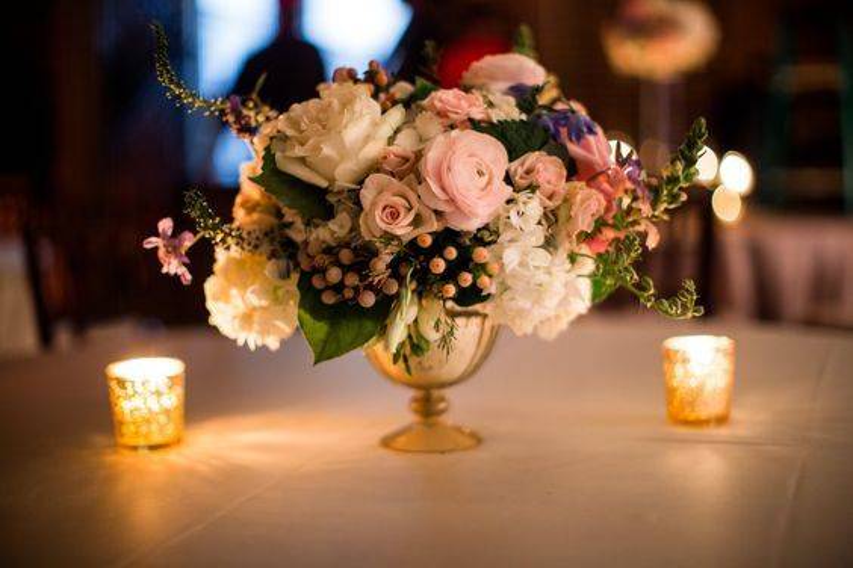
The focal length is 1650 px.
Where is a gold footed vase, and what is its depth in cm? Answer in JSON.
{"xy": [434, 385], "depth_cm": 149.6}
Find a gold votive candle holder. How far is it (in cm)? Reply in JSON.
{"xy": [147, 401], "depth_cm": 150.2}
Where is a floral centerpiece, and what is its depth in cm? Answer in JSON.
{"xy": [422, 216], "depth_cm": 133.2}
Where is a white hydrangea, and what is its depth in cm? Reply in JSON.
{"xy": [536, 275], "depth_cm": 137.3}
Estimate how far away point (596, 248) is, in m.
1.432
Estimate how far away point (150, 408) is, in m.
1.508
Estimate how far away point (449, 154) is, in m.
1.317
